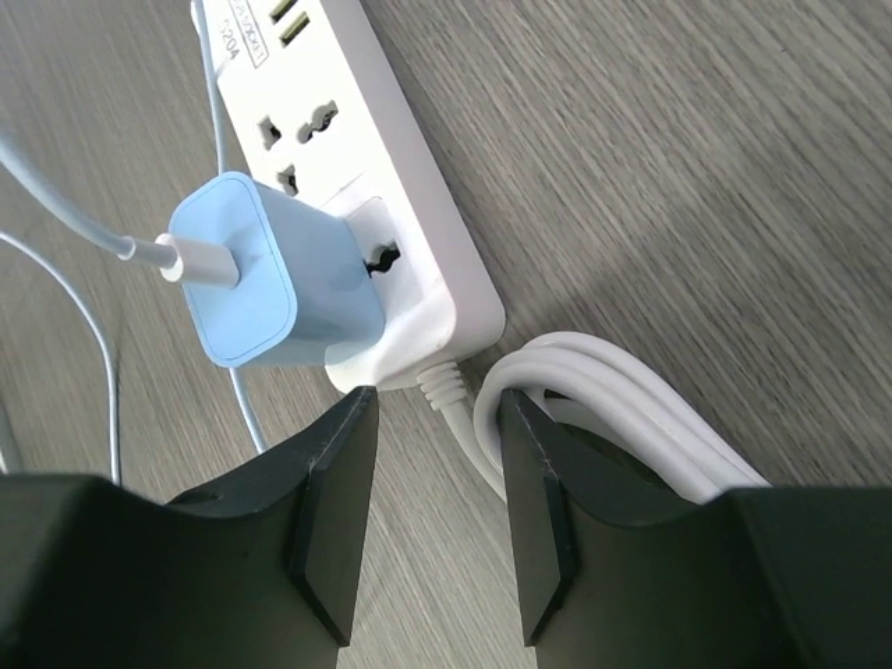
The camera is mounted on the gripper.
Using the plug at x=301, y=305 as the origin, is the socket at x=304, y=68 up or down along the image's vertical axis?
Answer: up
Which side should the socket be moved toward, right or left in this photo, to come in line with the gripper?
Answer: right
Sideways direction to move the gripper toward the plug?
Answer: left
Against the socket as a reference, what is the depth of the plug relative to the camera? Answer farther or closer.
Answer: closer
